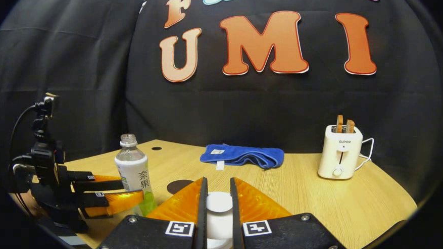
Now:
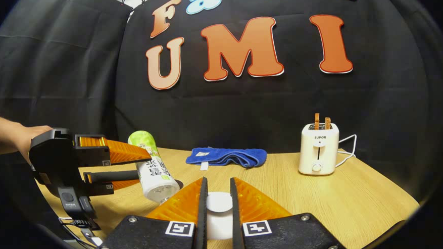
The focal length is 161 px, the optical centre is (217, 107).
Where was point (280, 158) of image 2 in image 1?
[297, 159]
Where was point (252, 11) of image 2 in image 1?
[274, 5]
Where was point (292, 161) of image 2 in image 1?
[310, 163]
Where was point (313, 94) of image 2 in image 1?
[336, 94]
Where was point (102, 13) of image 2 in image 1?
[113, 3]
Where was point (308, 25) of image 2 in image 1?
[333, 22]
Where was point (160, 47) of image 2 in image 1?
[175, 37]
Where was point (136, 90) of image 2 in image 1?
[149, 82]
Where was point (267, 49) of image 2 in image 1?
[291, 44]
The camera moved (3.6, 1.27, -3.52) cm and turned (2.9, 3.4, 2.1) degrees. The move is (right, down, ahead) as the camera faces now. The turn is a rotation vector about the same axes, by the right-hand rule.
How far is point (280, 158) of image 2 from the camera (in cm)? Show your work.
Same point in image 1: (297, 159)
Lens distortion: too large to triangulate
Depth: about 55.3 cm
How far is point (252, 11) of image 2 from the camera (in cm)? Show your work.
Same point in image 1: (274, 5)
Lens distortion: too large to triangulate
Depth: about 57.0 cm
